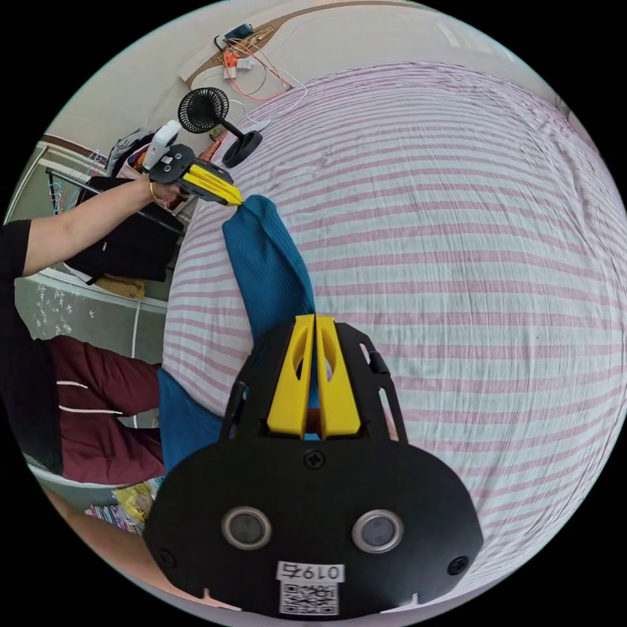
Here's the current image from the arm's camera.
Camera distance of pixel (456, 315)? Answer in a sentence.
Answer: The camera is 16.7 centimetres from pixel (456, 315).
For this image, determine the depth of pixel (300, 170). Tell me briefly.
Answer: 31.1 centimetres, roughly.
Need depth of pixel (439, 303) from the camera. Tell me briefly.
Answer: Roughly 17.9 centimetres.
